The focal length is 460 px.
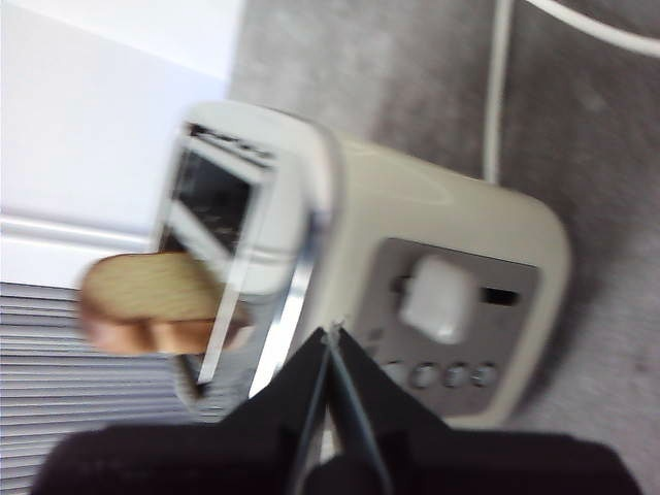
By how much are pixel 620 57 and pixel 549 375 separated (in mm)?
185

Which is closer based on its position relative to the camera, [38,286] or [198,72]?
[38,286]

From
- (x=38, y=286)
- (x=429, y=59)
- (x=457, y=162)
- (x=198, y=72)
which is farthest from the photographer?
(x=198, y=72)

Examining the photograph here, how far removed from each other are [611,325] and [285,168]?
0.189m

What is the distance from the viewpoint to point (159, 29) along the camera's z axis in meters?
0.786

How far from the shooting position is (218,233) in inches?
9.90

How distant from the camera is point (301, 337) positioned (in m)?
0.172

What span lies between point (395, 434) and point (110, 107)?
0.848m

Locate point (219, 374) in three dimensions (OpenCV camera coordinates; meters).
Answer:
(-0.054, 0.058, 0.211)

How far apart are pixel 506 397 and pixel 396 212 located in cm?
13.6

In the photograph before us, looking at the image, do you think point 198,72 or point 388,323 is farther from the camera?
point 198,72

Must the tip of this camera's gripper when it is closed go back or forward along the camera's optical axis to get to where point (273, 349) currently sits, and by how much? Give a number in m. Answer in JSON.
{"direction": "forward", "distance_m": 0.042}

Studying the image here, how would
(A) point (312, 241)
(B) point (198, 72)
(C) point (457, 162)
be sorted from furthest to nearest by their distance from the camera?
1. (B) point (198, 72)
2. (C) point (457, 162)
3. (A) point (312, 241)

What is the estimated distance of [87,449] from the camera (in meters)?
0.054

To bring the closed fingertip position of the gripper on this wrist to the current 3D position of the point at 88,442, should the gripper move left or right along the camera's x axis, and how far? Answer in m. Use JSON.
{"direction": "left", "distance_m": 0.029}

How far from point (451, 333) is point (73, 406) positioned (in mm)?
863

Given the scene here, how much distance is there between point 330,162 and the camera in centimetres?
17.1

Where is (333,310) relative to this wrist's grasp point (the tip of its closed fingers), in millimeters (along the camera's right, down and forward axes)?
(-2, -2, 38)

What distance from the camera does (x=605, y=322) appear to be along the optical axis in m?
0.248

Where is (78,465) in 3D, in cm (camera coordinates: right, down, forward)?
(-2.9, 2.5, 5.2)

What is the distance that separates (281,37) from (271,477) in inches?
27.38

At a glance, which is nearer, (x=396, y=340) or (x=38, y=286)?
(x=396, y=340)

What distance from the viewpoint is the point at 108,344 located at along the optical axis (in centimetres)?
22.5

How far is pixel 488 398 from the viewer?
24.1cm

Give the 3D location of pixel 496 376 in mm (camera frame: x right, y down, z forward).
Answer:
(80, 67, 238)

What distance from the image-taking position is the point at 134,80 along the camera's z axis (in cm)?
78.6

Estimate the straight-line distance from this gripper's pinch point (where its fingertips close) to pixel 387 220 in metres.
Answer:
0.059
